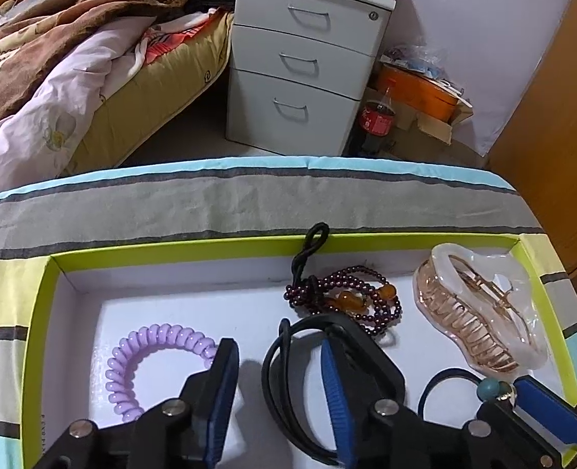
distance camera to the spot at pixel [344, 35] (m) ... 0.675
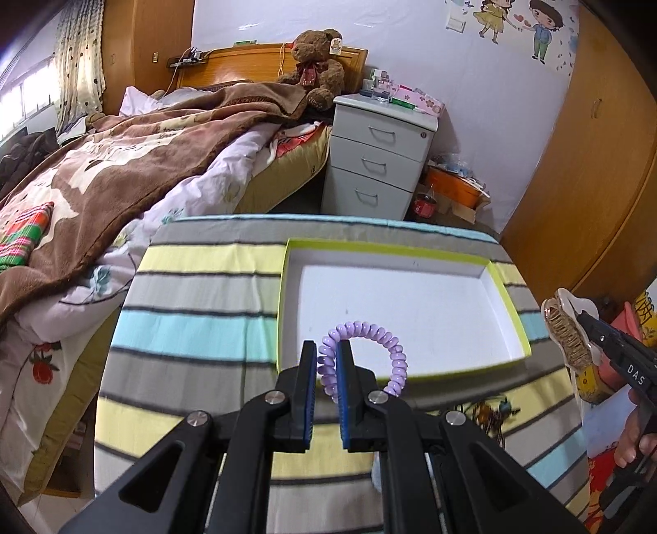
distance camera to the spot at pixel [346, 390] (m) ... 0.080
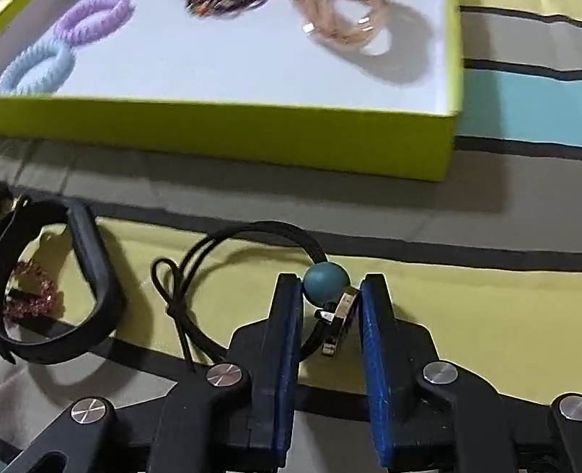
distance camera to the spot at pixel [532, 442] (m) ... 0.063
